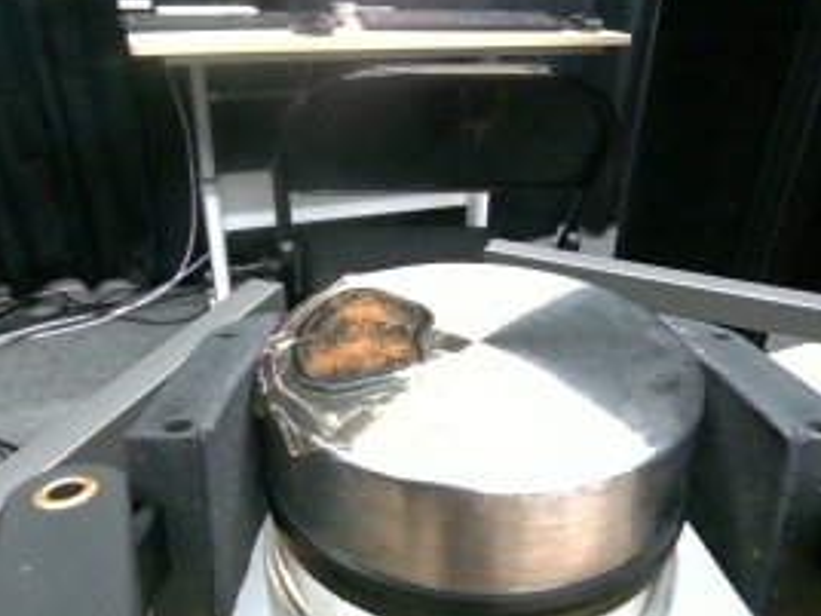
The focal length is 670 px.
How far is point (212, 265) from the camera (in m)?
1.847
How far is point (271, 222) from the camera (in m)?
1.863
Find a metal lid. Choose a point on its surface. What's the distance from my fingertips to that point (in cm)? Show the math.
Where the fingertips would meet: pixel (454, 370), depth ≈ 11.4 cm
Metal lid: pixel (482, 393), depth ≈ 7.8 cm
Forward = object depth - fingertip depth = 7.8 - 11.4 = -3.6 cm
Right of the fingertips ≈ 0.0 cm
Down from the fingertips ≈ 0.0 cm
Distance = sqrt(forward^2 + right^2 + down^2) = sqrt((-3.6)^2 + 0.0^2 + 0.0^2) = 3.6 cm
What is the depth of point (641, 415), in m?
0.076
